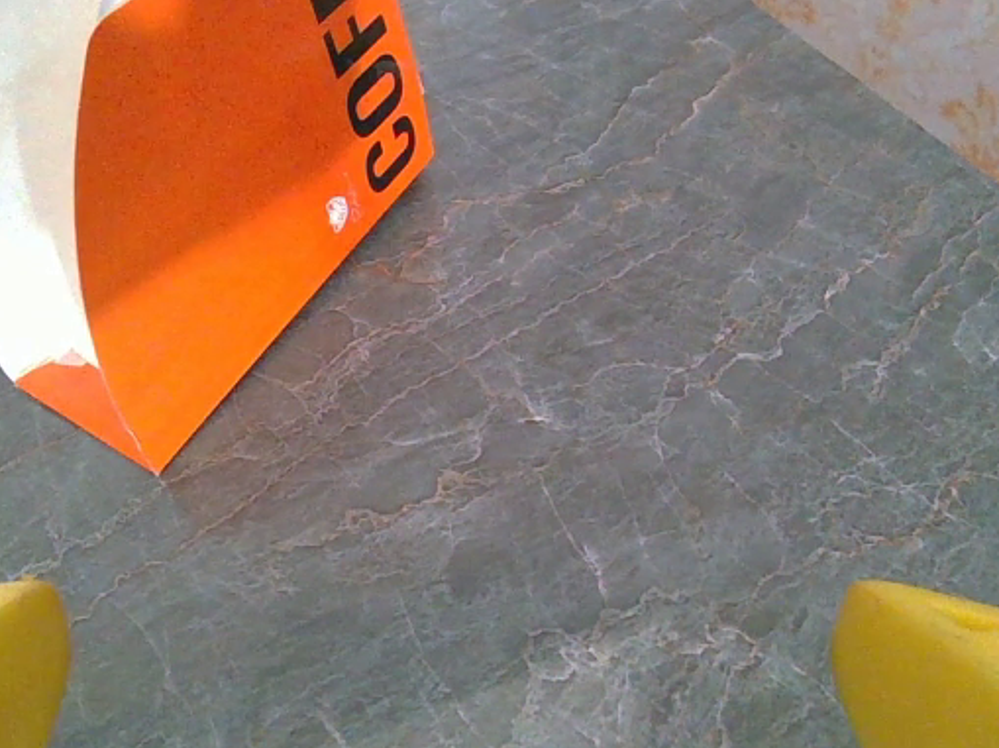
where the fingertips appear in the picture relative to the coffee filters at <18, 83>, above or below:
Below.
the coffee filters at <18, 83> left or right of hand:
Left.
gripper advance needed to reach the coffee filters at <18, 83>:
77 millimeters.
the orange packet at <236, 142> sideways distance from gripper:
Left: 48 millimeters.
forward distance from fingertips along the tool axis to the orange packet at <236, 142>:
107 millimeters.
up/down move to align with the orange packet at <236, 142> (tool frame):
Up: 35 millimeters.
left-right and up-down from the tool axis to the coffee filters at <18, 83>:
Left: 79 millimeters and up: 52 millimeters.
